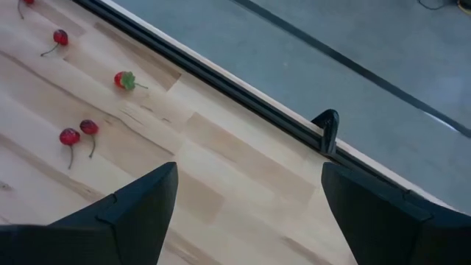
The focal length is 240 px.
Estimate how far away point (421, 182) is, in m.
1.41
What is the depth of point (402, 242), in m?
0.07
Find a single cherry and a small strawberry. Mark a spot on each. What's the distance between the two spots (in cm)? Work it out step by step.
Single cherry: at (59, 38), depth ~ 36.6 cm
Small strawberry: at (124, 81), depth ~ 36.1 cm
Gap in the image plane ~ 12.3 cm
Depth gap = 36.6 - 36.1 = 0.5 cm
Straight-line distance = sqrt(gap in the image plane**2 + depth gap**2) = sqrt(12.3**2 + 0.5**2) = 12.3 cm
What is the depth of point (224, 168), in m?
0.36
